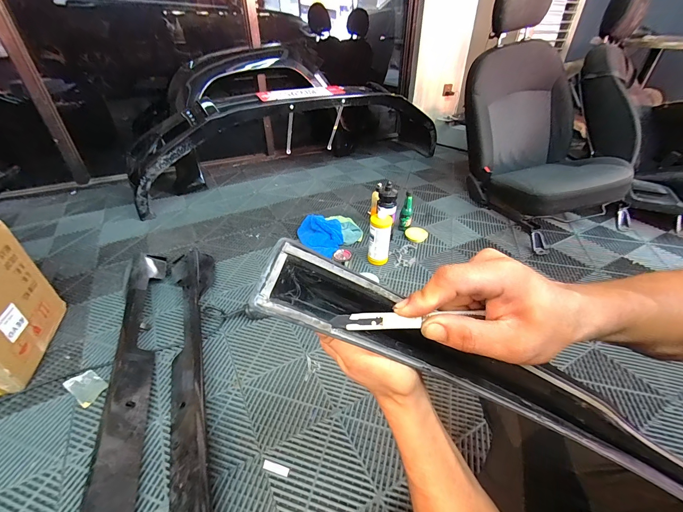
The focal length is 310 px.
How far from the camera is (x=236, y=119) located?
143.2 cm

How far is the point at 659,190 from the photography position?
4.188 ft

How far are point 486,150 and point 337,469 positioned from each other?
1544mm

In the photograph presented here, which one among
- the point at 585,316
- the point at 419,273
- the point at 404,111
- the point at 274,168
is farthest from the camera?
the point at 274,168

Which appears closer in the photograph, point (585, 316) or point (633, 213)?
point (585, 316)

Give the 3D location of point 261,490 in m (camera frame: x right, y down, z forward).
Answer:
(-0.171, 0.502, 0.658)

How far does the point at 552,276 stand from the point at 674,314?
1.13m

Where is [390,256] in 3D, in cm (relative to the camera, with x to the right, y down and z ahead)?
(20.6, 0.0, 128.4)

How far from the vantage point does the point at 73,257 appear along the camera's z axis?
51.08 inches

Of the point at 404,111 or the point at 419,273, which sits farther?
the point at 404,111

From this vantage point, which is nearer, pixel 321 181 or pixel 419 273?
pixel 419 273

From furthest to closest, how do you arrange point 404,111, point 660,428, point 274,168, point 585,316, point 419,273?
point 274,168 > point 404,111 > point 419,273 > point 660,428 > point 585,316

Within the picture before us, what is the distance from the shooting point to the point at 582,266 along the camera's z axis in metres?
1.22

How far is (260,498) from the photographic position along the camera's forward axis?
648 millimetres

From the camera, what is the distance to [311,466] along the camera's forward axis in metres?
0.69

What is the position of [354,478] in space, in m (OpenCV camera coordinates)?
(0.028, 0.487, 0.675)

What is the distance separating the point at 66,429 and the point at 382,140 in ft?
7.46

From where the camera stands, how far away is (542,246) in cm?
129.0

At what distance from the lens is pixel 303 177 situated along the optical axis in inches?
75.08

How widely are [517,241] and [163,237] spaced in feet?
5.29

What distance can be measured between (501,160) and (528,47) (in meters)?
0.49

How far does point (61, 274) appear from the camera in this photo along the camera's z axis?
1187 mm

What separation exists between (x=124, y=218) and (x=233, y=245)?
63.5 cm
